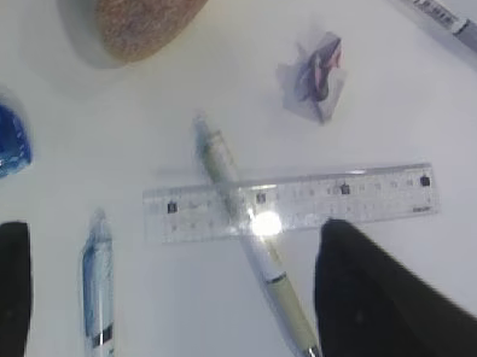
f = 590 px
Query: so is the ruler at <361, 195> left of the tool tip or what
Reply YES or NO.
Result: NO.
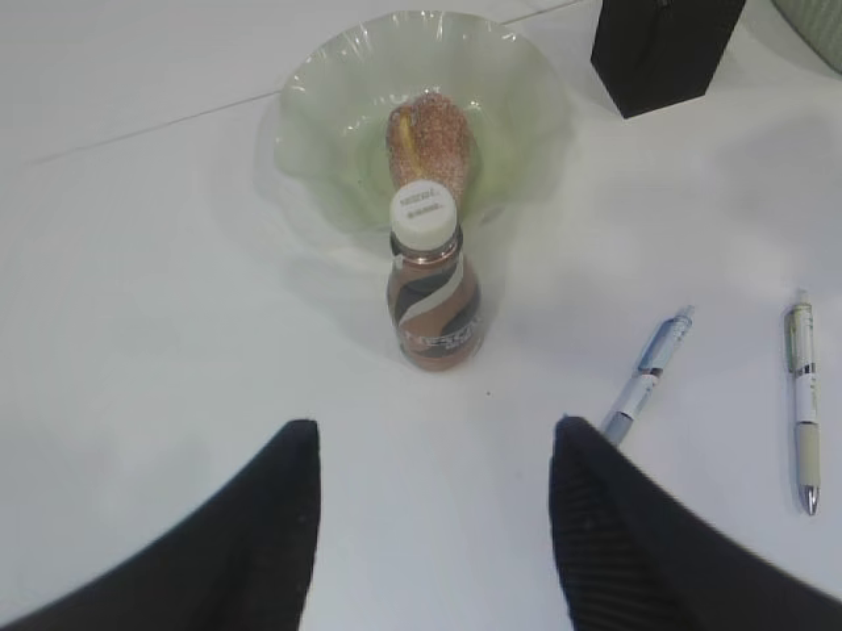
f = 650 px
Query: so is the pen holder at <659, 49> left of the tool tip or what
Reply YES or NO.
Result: NO.
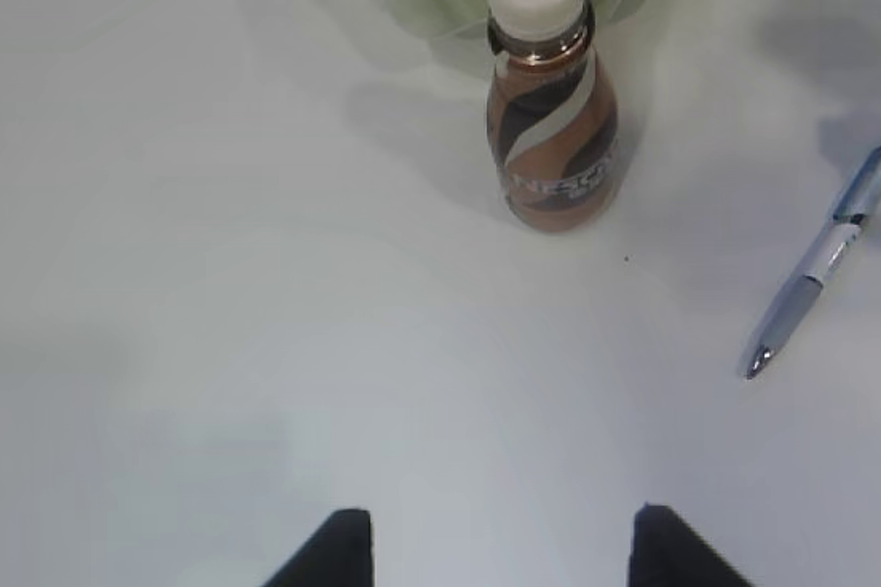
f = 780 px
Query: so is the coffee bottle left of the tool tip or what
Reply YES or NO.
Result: NO.
